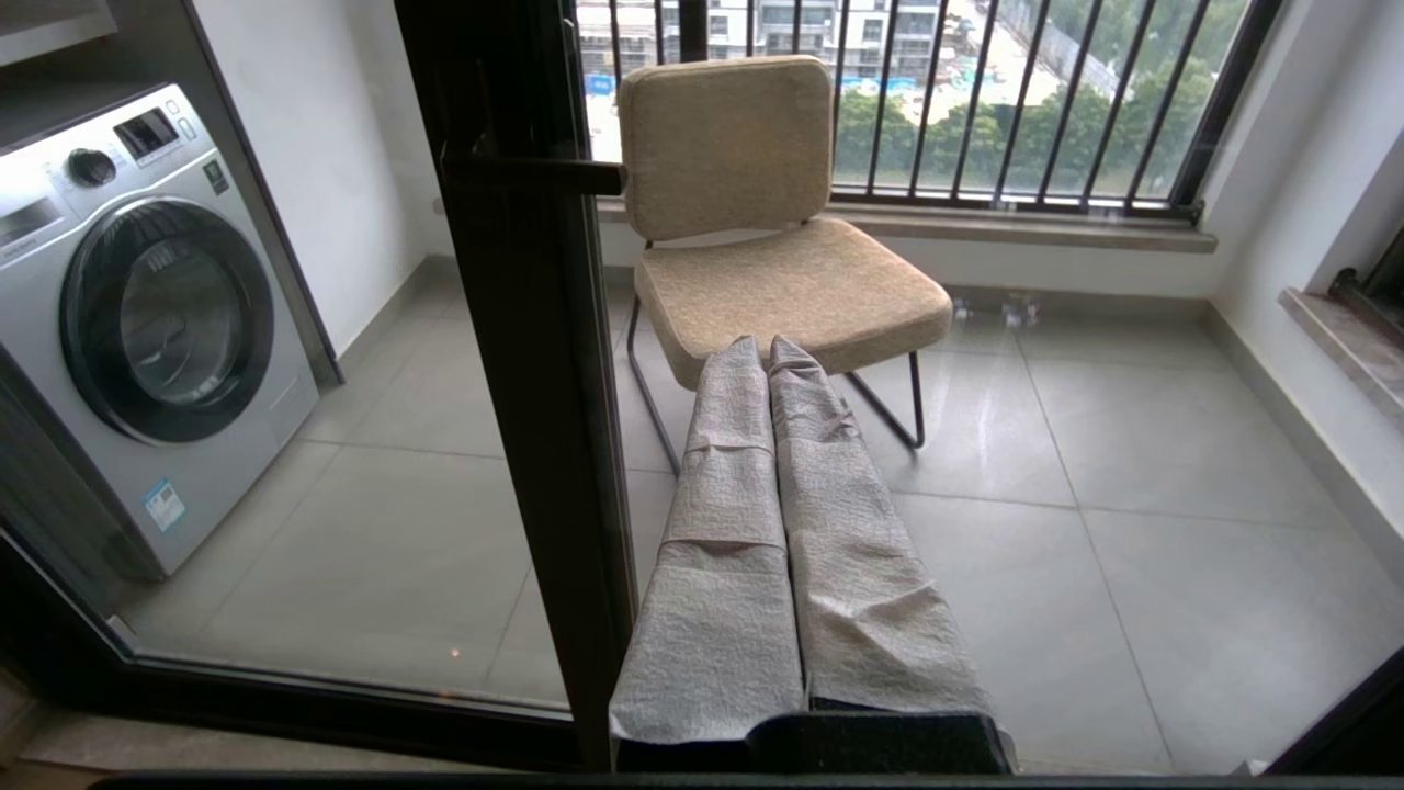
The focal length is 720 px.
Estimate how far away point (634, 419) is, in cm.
181.4
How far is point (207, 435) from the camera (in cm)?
135.0
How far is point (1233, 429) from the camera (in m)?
1.758
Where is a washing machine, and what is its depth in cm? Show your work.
Pixel: (148, 336)
Opposite edges: (42, 86), (225, 515)
Apparent size = √((225 − 42)² + (515 − 86)²) = 466 px
Real size ≈ 83.7 cm
Distance = focal length × real size ÷ apparent size = 720 × 83.7 ÷ 466 = 129.3 cm
